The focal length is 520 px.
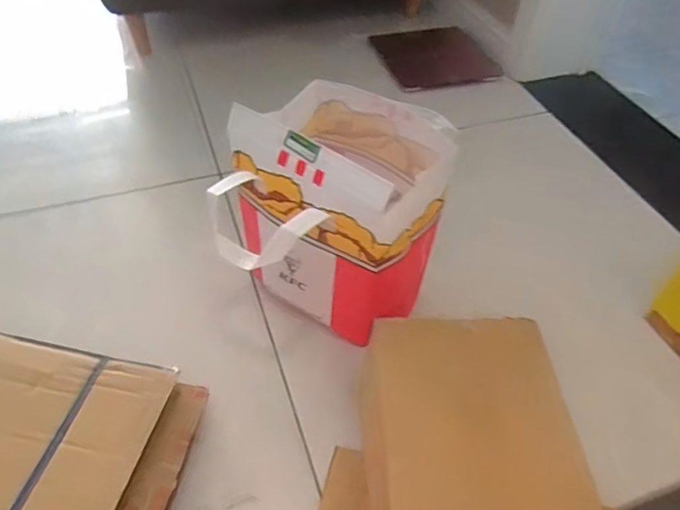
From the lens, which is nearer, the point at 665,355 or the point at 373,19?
the point at 665,355

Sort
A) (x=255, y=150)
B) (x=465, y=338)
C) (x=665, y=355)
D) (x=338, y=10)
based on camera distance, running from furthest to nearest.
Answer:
(x=338, y=10) → (x=665, y=355) → (x=255, y=150) → (x=465, y=338)

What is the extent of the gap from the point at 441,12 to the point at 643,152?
0.684 metres

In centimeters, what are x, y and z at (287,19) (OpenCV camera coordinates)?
(-14.7, -66.2, 146.8)

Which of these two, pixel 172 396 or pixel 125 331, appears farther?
pixel 125 331

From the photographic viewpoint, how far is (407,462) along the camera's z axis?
500 millimetres

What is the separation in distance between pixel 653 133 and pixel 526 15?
42.6 cm

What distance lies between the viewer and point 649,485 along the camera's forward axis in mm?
720

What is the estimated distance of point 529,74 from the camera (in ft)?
4.342

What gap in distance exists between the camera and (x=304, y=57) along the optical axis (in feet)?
4.853

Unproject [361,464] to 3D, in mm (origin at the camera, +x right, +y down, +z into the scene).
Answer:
(27, 272, 679)

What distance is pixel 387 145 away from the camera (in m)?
0.778

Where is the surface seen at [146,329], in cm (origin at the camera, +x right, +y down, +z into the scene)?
(-32.0, 12.4, 86.4)

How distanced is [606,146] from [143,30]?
1.209m

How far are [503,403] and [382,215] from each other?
23.9 cm

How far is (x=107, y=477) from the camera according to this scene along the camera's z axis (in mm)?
622

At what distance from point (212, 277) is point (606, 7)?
1.188 meters

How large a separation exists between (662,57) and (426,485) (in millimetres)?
1437

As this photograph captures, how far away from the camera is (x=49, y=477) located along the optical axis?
61.9 cm

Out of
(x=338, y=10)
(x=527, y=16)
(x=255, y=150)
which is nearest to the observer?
(x=255, y=150)

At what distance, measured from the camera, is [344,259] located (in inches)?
26.73

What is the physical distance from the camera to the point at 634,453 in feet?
2.466

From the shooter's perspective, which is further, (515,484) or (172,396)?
(172,396)
